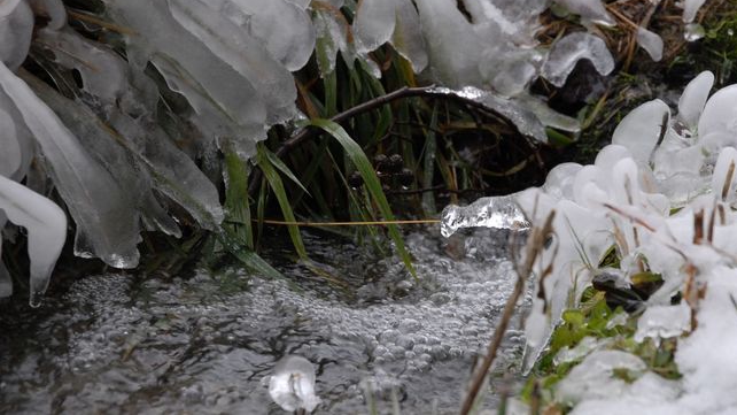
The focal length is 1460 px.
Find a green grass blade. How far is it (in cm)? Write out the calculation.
Location: (369, 182)
Edges: (331, 121), (416, 276)
Size in pixels = √((416 - 331)² + (276 - 121)²) = 177 px
True size ≈ 10.9 cm
Depth = focal length · true size / size in pixels = 1460 · 10.9 / 177 = 89.9 cm
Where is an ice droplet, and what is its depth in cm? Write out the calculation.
Location: (483, 215)
Edges: (441, 218), (522, 213)
Size in pixels = √((522 - 441)² + (218 - 213)²) = 81 px
True size ≈ 4.9 cm
Depth = focal length · true size / size in pixels = 1460 · 4.9 / 81 = 88.3 cm
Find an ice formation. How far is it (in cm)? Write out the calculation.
Location: (294, 384)
Edges: (287, 356), (302, 410)
Size in pixels = √((302 - 287)² + (410 - 356)²) = 56 px
True size ≈ 2.7 cm
Depth = focal length · true size / size in pixels = 1460 · 2.7 / 56 = 70.4 cm
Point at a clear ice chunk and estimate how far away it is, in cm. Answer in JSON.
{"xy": [374, 9], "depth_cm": 94.9}
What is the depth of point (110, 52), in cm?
84.8
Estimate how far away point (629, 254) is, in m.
0.748
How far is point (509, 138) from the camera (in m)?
1.042
